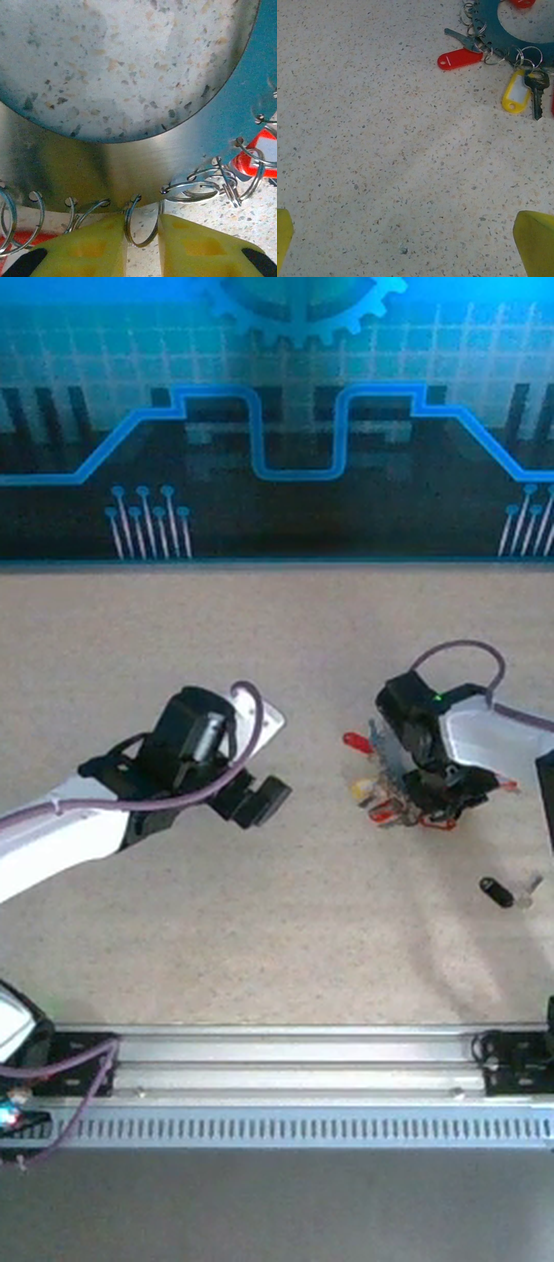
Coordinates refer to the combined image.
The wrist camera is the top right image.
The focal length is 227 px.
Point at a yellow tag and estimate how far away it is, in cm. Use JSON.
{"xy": [515, 91], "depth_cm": 22.0}
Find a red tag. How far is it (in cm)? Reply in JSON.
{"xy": [460, 60], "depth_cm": 24.0}
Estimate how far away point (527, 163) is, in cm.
19.8
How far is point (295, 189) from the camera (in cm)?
23.0
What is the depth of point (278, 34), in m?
0.31
